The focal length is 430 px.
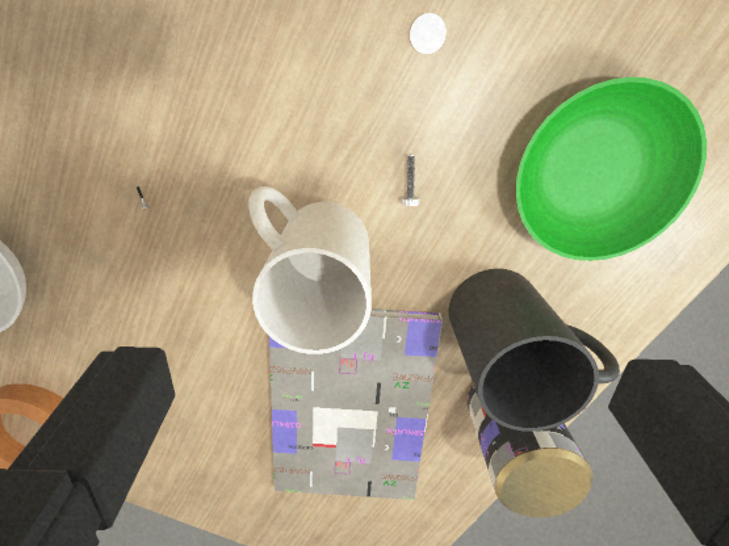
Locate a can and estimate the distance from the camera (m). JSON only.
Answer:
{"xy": [531, 465], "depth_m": 0.329}

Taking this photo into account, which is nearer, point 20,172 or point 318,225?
point 318,225

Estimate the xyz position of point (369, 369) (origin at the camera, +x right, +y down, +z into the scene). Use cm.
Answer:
(0.4, 9.2, 41.0)

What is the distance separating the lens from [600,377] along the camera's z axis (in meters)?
0.313

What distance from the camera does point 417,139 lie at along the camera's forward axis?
342mm

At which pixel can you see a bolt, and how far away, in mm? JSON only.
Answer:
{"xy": [410, 184], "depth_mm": 346}

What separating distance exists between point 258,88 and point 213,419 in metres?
0.332

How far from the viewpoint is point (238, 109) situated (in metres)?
0.331

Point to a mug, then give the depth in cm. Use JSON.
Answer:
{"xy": [311, 284], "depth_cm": 37.5}

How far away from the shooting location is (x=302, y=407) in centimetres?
42.8

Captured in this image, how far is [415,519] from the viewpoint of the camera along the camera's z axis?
51.1cm

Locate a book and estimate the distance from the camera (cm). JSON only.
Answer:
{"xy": [356, 408], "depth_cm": 42.8}

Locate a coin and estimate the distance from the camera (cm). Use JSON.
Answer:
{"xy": [427, 33], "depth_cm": 31.1}

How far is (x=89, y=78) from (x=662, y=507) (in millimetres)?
1996

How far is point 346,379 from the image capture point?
0.414m

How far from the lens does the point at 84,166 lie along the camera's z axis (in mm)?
347

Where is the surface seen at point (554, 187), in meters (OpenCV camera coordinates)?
(0.150, -0.068, 0.353)

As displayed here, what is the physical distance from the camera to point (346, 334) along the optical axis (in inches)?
11.42

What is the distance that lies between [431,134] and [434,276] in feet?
0.394

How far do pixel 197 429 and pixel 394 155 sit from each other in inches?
13.85

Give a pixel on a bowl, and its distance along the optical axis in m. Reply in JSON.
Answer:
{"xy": [611, 168], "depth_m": 0.348}
